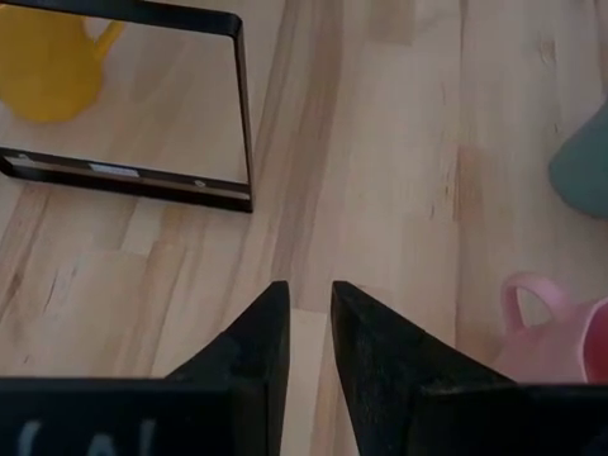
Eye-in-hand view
Question: Which lies at a shorter distance from the camera: the spot at [516, 236] or the spot at [166, 310]?
Answer: The spot at [166, 310]

Question: Camera distance of the spot at [136, 238]? In cm, please.
Answer: 30.7 centimeters

Question: Estimate depth: the spot at [310, 424]. In cm, please.
Answer: 27.4 centimeters

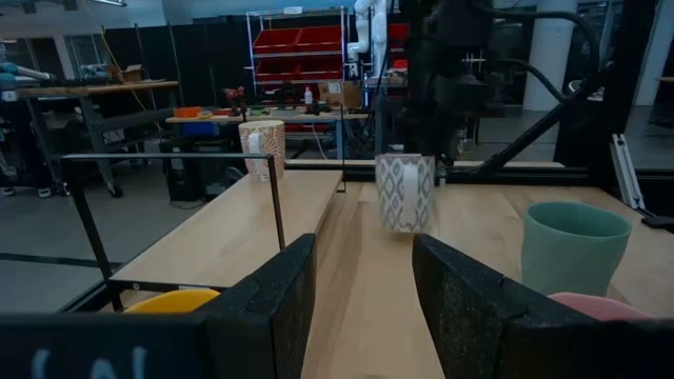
Question: Which lies at a shorter distance from the camera: the spot at [549, 312] or the spot at [39, 204]?
Answer: The spot at [549, 312]

Question: Camera distance of the spot at [483, 256]? In cm, please.
Answer: 46.3 centimeters

Question: Estimate depth: the spot at [163, 199]. In cm, please.
Answer: 337.3 centimeters

